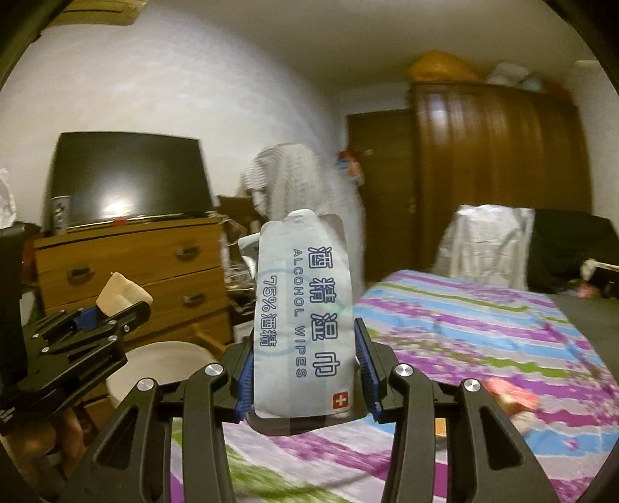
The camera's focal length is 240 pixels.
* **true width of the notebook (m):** Not in the image
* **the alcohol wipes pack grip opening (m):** 0.042
